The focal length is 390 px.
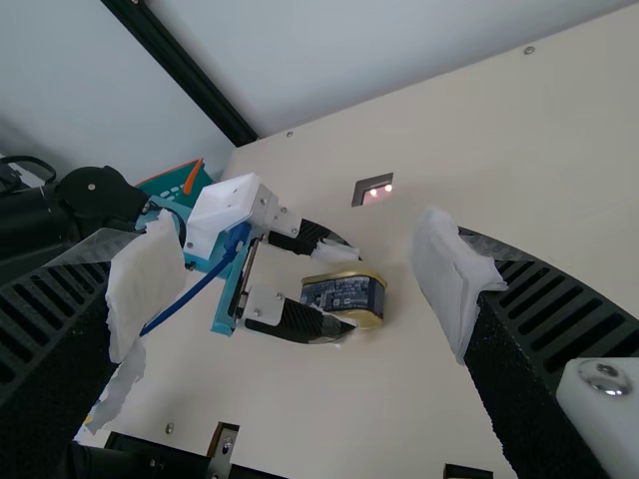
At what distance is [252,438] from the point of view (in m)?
0.46

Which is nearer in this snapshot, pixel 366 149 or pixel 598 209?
pixel 598 209

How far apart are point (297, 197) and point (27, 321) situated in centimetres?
59.9

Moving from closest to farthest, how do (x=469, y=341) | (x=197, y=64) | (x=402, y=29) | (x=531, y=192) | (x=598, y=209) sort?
(x=469, y=341) → (x=598, y=209) → (x=531, y=192) → (x=402, y=29) → (x=197, y=64)

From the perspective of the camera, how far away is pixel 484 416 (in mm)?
341

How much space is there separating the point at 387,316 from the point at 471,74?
1.316 ft

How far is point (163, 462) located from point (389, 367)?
33.8 cm

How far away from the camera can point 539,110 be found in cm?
48.9

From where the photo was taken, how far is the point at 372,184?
1.903 ft

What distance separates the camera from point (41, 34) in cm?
80.5

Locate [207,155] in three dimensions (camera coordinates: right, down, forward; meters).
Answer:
(-0.291, -0.216, 1.006)

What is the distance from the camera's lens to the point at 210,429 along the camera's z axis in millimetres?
495

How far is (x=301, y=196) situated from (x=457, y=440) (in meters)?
0.43

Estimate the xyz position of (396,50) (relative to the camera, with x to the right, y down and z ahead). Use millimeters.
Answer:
(129, -320, 660)

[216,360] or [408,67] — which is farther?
[408,67]

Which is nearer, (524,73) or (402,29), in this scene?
(524,73)

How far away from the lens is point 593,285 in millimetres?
352

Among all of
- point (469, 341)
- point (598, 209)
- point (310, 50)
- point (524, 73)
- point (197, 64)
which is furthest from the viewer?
point (197, 64)

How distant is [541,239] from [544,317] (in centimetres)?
37.4

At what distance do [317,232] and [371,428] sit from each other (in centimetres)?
20.4

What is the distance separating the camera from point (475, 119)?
54.0 cm

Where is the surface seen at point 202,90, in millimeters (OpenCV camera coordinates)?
(-238, -299, 783)

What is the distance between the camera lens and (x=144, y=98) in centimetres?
88.7
